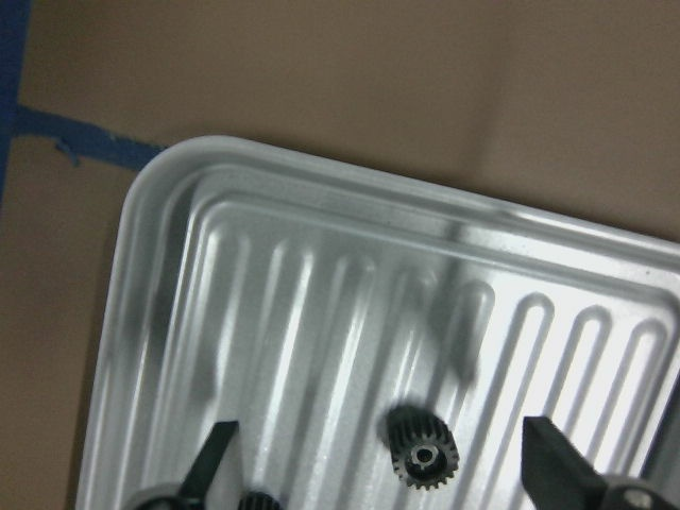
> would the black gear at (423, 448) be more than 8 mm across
Yes.
